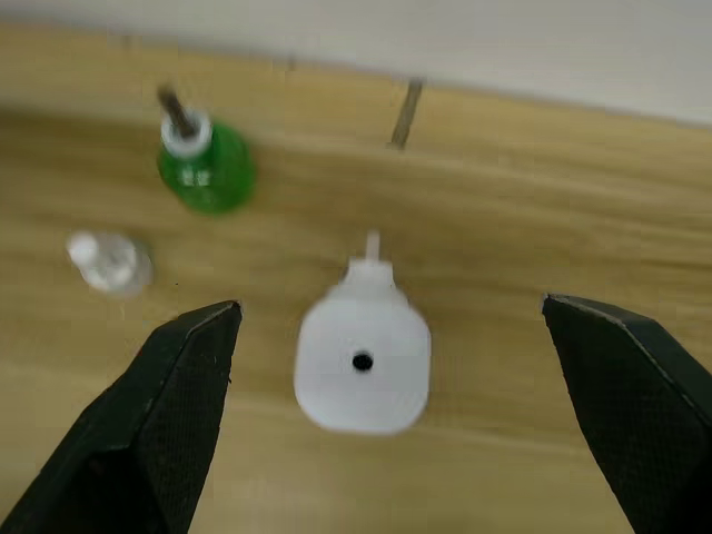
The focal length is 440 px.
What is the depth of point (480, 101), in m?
0.26
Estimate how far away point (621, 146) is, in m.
0.26
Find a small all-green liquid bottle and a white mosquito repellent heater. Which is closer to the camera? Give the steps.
Small all-green liquid bottle: pixel (206, 166), depth: about 19.1 cm
White mosquito repellent heater: pixel (362, 373), depth: about 17.0 cm
Depths: 17.0 < 19.1
Closer: white mosquito repellent heater
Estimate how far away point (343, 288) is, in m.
0.19
